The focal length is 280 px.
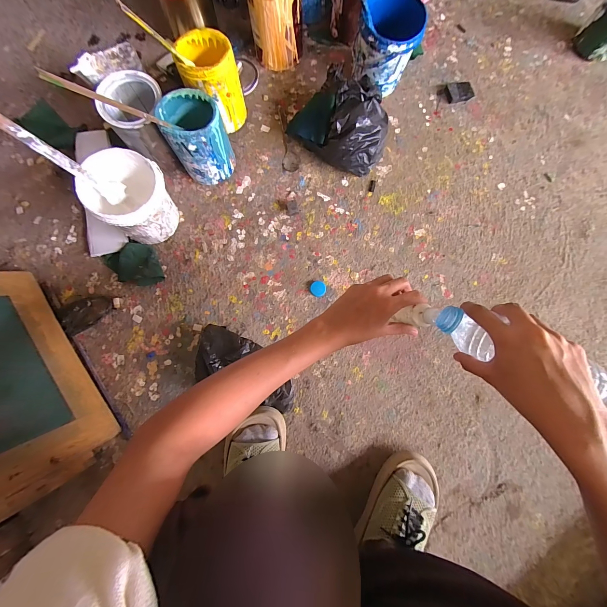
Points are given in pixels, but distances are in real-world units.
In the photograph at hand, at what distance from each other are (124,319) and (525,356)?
24.25 inches

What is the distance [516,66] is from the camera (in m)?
0.654

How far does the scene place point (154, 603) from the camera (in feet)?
0.456

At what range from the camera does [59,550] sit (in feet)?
0.511

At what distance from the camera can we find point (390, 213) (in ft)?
1.904

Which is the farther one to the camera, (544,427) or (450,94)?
(450,94)

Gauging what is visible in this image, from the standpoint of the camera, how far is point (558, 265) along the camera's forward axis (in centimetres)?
56.8

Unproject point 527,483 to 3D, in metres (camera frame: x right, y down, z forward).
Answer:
(0.405, 0.326, 0.500)

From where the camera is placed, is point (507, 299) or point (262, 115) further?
point (262, 115)

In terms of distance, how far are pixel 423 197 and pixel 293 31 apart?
0.435 meters

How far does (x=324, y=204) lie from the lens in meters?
0.581

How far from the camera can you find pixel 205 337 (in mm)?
502

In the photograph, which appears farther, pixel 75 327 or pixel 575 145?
pixel 575 145

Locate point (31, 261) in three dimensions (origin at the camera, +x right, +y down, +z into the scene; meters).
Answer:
(-0.545, -0.085, 0.552)

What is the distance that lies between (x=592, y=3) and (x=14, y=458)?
1.471m

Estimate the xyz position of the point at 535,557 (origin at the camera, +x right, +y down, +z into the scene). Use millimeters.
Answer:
(409, 448, 487)

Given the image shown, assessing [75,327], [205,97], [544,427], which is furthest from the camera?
[75,327]

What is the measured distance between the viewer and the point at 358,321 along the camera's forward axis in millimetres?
326

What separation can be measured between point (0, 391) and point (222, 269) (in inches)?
14.51

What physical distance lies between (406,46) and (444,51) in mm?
228

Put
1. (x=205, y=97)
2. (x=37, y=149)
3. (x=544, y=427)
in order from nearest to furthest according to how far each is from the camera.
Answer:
(x=544, y=427) → (x=37, y=149) → (x=205, y=97)

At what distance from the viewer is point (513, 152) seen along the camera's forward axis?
0.612 meters

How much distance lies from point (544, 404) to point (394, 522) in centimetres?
33.9
